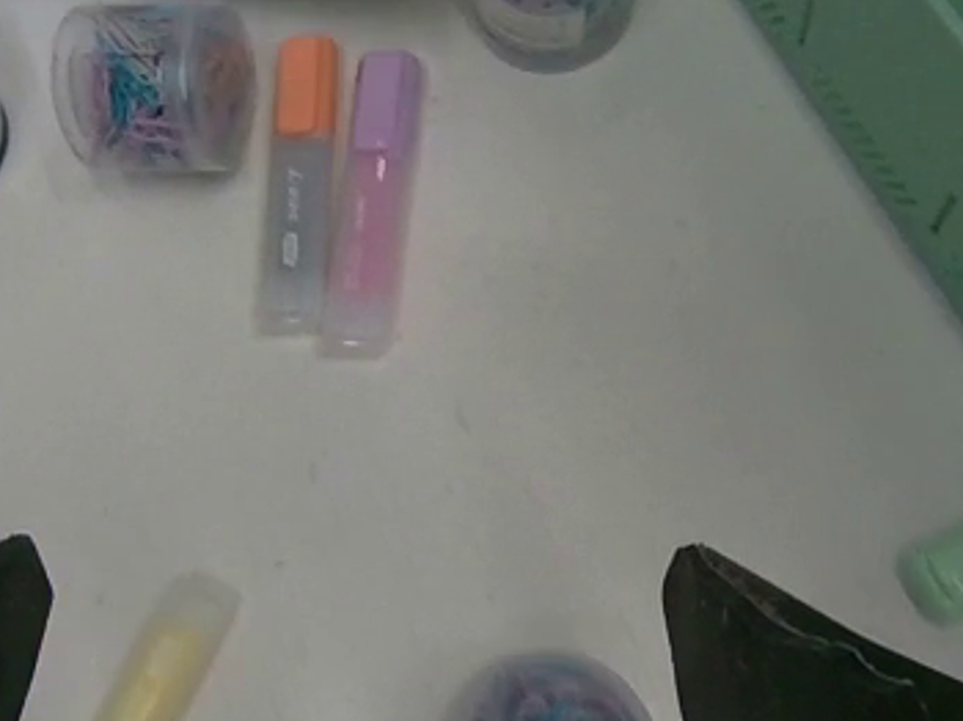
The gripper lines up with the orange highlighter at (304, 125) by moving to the left.
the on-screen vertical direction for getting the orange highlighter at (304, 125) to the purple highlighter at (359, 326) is down
